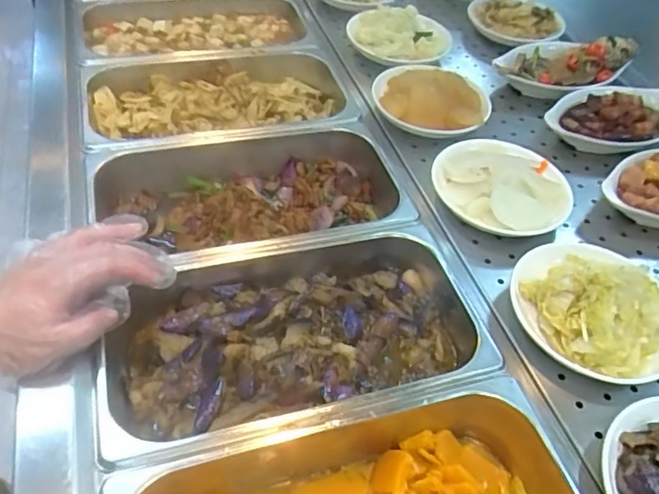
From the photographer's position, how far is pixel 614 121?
0.685m

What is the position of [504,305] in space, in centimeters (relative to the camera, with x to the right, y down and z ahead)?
(16.3, 5.5, 52.9)

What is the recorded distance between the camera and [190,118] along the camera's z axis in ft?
2.285

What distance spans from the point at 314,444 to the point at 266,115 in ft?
1.481

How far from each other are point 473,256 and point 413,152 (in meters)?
0.158

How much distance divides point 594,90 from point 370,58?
0.965 ft

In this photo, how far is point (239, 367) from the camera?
0.479m

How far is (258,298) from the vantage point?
0.531 metres

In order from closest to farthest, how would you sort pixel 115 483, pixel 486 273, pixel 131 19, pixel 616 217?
1. pixel 115 483
2. pixel 486 273
3. pixel 616 217
4. pixel 131 19

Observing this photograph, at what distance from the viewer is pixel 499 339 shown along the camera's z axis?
1.680 ft

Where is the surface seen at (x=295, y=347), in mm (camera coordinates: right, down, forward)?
(-31, 90, 507)

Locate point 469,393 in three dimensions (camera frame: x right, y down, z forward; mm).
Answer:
(111, 116, 450)

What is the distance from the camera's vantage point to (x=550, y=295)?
19.13 inches

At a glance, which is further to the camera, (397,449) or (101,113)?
(101,113)

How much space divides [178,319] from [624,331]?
0.379 metres

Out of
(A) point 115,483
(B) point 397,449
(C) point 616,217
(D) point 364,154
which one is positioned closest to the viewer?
(A) point 115,483

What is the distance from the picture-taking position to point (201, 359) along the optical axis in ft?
1.604

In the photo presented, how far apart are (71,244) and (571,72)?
653 mm

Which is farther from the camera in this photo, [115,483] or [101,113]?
[101,113]

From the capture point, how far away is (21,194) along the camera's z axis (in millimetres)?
1863

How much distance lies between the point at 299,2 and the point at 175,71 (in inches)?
10.30

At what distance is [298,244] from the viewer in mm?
544

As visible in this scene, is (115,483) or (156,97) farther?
(156,97)
